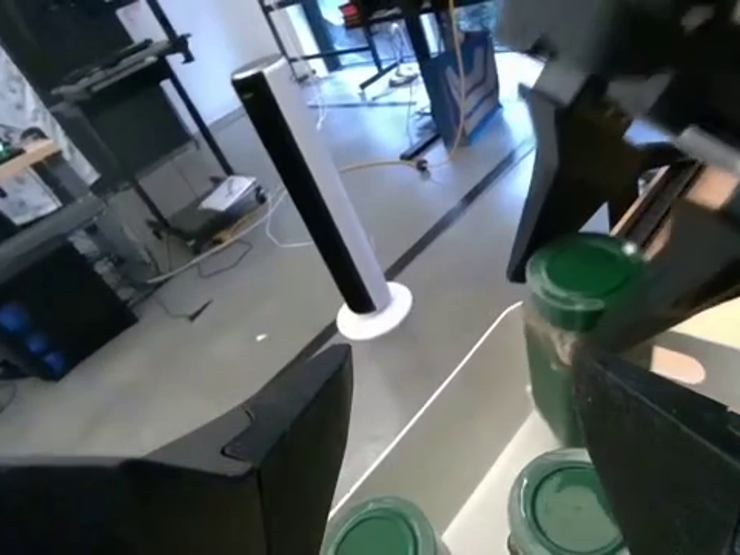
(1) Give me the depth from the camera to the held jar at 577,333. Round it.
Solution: 18 cm.
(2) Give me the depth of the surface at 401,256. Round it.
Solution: 213 cm.
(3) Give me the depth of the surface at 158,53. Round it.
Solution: 257 cm.
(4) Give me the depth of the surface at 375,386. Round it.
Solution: 159 cm.
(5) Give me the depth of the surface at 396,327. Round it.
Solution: 177 cm.
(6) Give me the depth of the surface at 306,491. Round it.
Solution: 8 cm.
